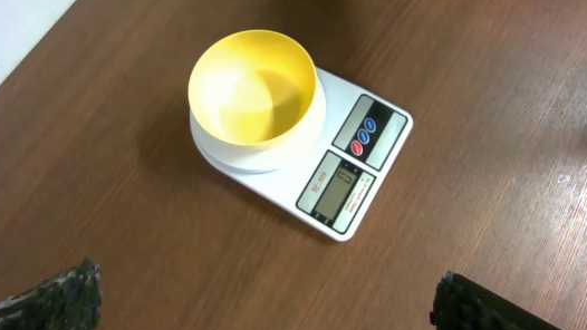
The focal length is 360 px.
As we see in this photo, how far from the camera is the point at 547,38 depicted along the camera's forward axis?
42.0cm

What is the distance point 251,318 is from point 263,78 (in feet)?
0.785

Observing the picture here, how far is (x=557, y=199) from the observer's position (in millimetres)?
364

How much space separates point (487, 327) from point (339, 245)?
0.286 metres

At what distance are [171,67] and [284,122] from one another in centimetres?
18.2

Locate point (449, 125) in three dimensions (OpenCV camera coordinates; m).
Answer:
(0.165, -0.042, 0.395)

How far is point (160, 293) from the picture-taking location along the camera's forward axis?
35.8 centimetres

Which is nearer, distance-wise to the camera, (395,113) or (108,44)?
(395,113)

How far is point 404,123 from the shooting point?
382 mm

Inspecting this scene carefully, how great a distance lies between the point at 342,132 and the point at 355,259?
12.7 centimetres

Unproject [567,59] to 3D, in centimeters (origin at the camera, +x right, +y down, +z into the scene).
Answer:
(30.0, -11.6, 41.0)

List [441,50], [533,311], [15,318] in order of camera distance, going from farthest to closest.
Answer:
1. [441,50]
2. [533,311]
3. [15,318]

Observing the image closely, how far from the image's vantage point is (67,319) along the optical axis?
7.8 centimetres

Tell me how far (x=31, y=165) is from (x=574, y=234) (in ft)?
1.913

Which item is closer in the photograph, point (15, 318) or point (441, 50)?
point (15, 318)

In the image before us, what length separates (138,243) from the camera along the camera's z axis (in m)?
0.375

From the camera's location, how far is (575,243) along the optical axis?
35.1cm

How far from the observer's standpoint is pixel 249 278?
35.8 centimetres

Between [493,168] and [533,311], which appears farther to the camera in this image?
[493,168]

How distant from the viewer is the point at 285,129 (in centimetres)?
35.7

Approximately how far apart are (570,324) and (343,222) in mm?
215

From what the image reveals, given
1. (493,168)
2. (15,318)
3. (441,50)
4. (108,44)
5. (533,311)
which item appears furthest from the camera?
(108,44)

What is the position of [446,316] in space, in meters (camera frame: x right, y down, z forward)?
(0.040, 0.040, 0.098)
